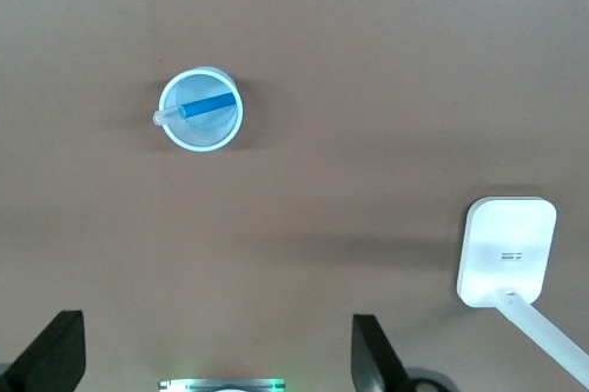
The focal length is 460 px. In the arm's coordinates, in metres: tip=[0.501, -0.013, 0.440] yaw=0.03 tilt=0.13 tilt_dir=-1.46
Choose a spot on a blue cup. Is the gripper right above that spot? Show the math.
Blue cup: at (216, 143)
Going straight down, the gripper lands at: (236, 135)
Offset right in the image ≈ -0.022 m
Offset up in the image ≈ -0.011 m
Image right, in the arm's axes = (cos(yaw), sin(yaw)) = (cos(0.03), sin(0.03)) = (1.000, 0.030)
Image up, in the arm's axes = (-sin(yaw), cos(yaw)) = (-0.030, 1.000)
Move = offset right * image right + offset up * image up = -0.022 * (1.000, 0.030) + (-0.011) * (-0.030, 1.000) = (-0.022, -0.012) m
Goal = tip + move = (0.501, -0.013) + (-0.022, -0.012) = (0.479, -0.025) m
Distance to move = sqrt((-0.022)^2 + (-0.012)^2) = 0.025 m
Lined up (within 0.02 m)? 0.025 >= 0.02, so no
